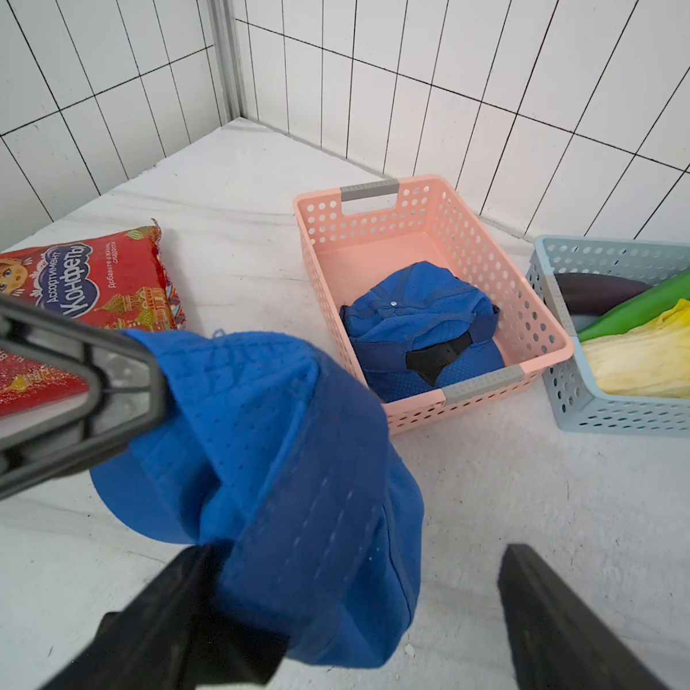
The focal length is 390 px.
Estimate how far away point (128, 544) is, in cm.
32.6
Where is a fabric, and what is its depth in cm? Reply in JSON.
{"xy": [420, 307], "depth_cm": 42.6}
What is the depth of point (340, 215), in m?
0.507
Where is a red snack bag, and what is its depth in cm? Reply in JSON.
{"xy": [98, 281], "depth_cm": 43.4}
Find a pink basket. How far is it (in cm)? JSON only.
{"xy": [359, 248], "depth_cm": 54.7}
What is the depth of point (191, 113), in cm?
70.5
